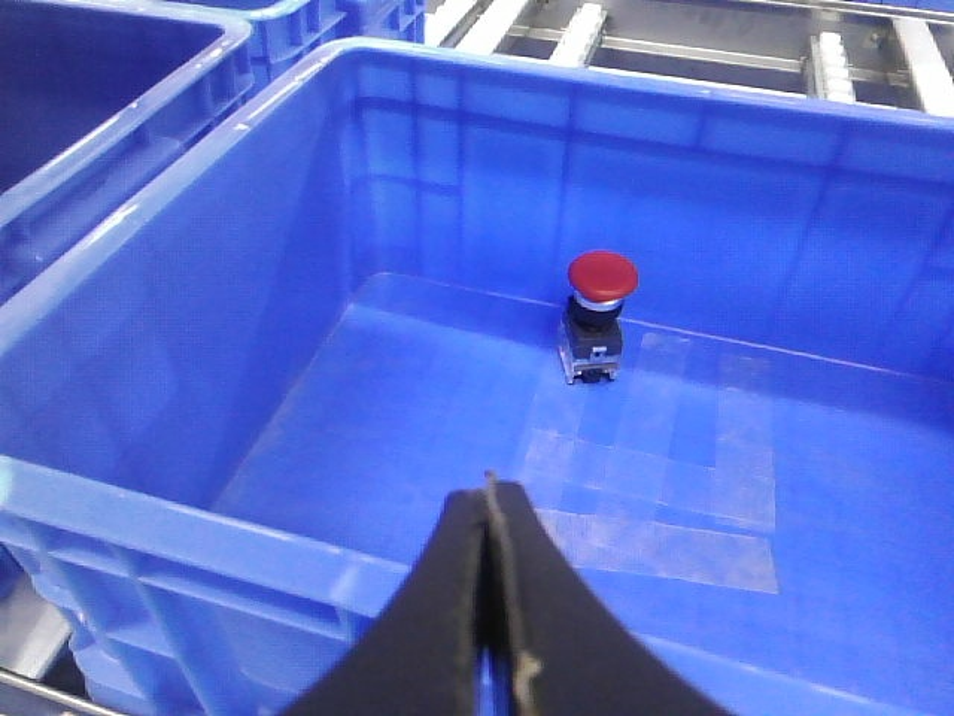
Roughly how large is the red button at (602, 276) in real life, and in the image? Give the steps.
Physical size ≈ 3.5 cm
Endpoints: (568, 276), (637, 276)
Size in pixels = 637 - 568 = 69 px
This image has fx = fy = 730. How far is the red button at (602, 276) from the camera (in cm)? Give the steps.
Distance = focal length × physical size / size in pixels = 730 × 3.5 / 69 = 37.0 cm
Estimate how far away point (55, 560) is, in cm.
20.5
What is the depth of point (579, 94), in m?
0.372
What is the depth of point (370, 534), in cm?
34.8
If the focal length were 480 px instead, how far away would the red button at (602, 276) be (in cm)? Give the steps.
Distance = focal length × physical size / size in pixels = 480 × 3.5 / 69 = 24.3 cm
